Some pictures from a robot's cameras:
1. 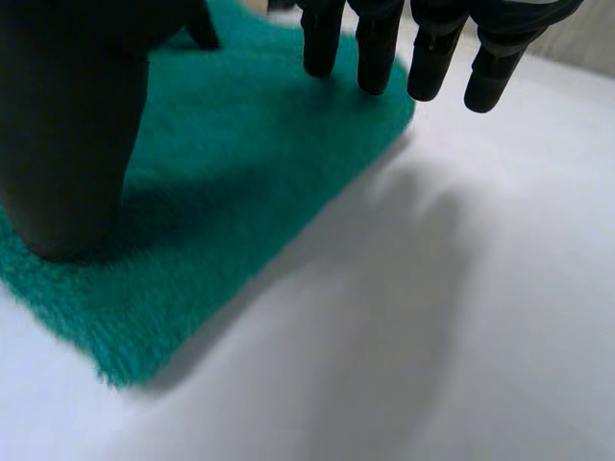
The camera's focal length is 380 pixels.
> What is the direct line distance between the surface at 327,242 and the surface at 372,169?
approx. 7.0 cm
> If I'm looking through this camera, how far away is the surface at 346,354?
approx. 12.1 cm
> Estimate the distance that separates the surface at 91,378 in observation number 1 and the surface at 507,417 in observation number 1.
approx. 12.1 cm
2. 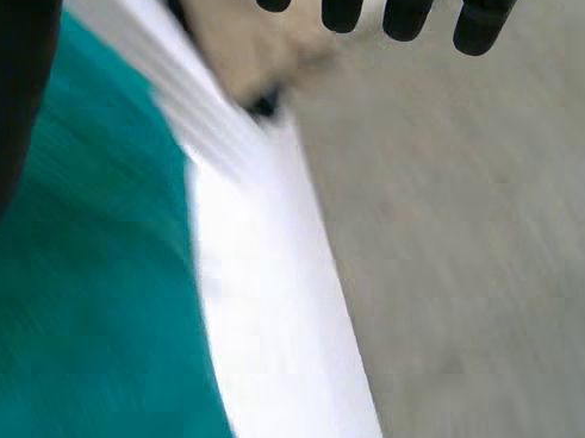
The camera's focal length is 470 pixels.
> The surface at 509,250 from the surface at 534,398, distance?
approx. 17.4 cm
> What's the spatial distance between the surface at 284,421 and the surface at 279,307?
approx. 10.6 cm
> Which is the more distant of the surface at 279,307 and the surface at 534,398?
the surface at 534,398
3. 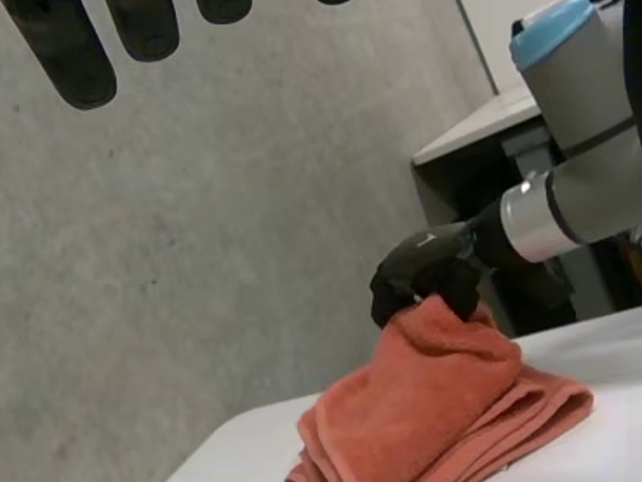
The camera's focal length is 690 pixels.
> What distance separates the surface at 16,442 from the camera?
approx. 68.1 cm
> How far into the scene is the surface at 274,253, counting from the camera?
approx. 113.6 cm
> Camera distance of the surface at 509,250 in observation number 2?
approx. 62.0 cm
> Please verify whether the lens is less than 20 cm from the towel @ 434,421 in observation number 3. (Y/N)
N
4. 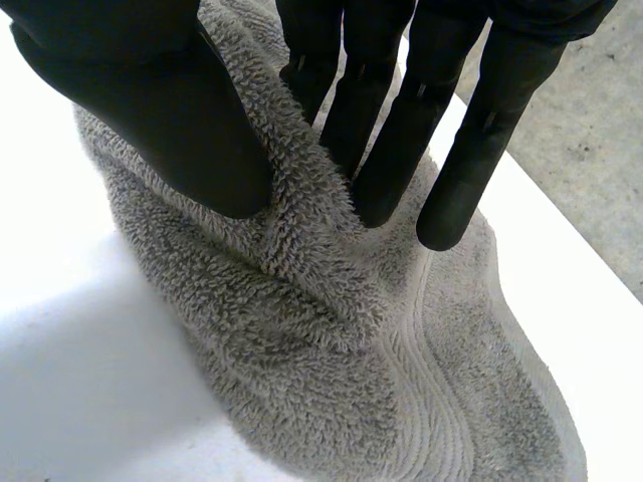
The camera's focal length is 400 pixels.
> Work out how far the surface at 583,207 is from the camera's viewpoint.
approx. 55.7 cm
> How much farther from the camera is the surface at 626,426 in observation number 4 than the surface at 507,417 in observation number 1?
17.6 cm
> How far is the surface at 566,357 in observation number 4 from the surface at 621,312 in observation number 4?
approx. 22.4 cm
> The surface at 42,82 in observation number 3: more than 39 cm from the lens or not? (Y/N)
Y
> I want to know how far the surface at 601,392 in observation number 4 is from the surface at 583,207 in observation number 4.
approx. 34.7 cm
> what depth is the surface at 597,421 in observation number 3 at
approx. 50.0 cm
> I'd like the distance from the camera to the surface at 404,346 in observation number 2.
approx. 63.4 cm
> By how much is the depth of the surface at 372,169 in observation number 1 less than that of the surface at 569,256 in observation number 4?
25.3 cm
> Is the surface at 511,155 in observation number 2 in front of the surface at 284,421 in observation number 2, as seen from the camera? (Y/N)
N
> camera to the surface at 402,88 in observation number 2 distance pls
approx. 76.1 cm
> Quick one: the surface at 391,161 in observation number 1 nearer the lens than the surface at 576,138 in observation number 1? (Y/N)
Y
